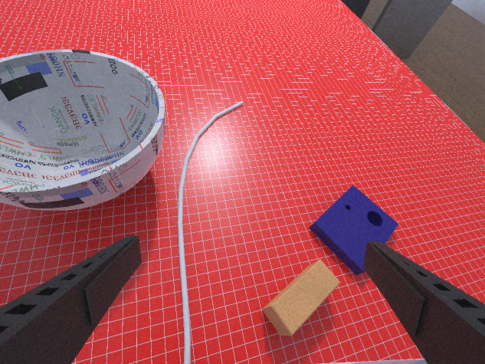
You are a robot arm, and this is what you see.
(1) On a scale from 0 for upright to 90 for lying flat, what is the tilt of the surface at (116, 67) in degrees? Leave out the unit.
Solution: 2
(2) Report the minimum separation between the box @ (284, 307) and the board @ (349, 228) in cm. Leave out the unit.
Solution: 2.9
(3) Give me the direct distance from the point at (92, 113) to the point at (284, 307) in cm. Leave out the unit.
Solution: 23.6
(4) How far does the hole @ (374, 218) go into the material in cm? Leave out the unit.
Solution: 1.0
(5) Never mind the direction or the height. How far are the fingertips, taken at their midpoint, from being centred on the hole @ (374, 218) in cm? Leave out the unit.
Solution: 15.0
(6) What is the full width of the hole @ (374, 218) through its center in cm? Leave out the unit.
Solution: 1.6
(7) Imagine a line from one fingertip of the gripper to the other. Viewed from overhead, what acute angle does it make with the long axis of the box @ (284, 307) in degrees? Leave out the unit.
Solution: 40
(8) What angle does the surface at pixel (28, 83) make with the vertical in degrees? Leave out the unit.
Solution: 11
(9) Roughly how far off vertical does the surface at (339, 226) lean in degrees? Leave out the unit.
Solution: 90
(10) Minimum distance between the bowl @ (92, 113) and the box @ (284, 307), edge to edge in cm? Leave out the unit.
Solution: 12.6
